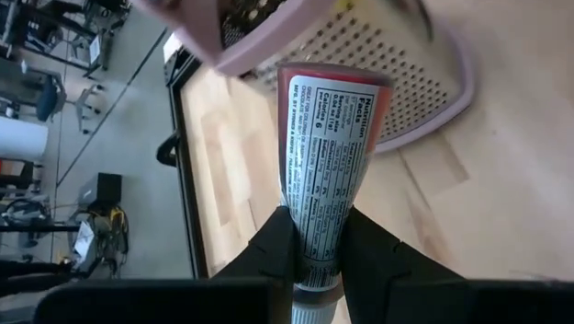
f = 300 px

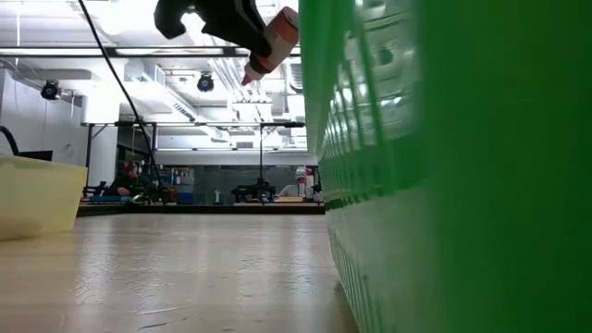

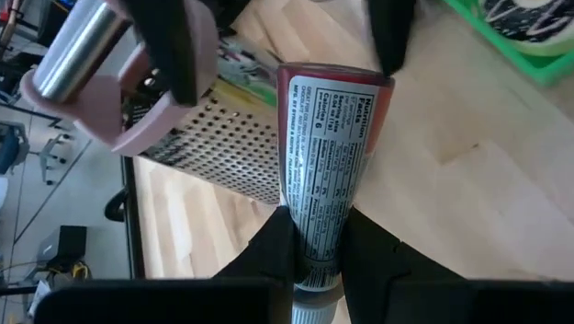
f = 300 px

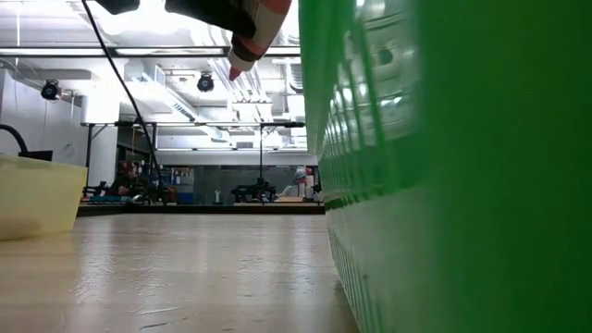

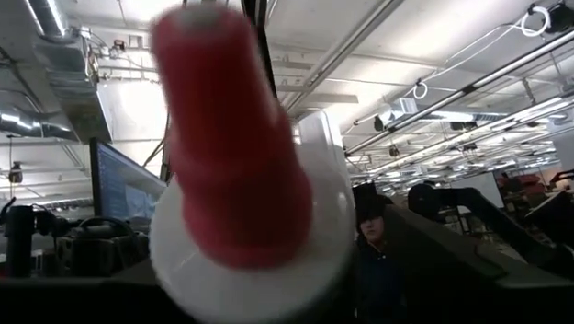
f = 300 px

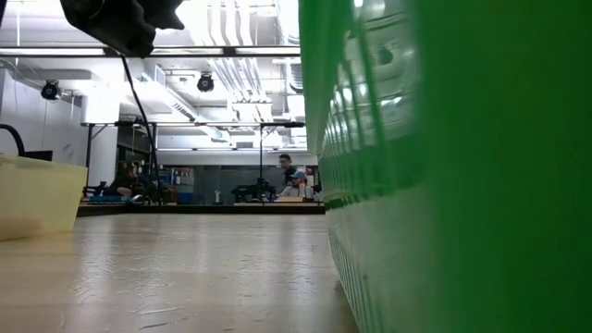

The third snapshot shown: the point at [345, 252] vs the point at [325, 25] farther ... the point at [325, 25]
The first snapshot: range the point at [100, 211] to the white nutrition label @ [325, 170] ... 3.7 m
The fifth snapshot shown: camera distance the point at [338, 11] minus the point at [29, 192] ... -1.7 m
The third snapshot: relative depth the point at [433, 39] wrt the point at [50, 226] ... -3.3 m
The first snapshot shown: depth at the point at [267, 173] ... 0.4 m
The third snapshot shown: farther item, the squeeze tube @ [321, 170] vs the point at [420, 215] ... the point at [420, 215]
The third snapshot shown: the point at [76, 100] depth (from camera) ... 0.2 m
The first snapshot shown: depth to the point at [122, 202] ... 3.0 m
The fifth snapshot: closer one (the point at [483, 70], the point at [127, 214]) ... the point at [127, 214]
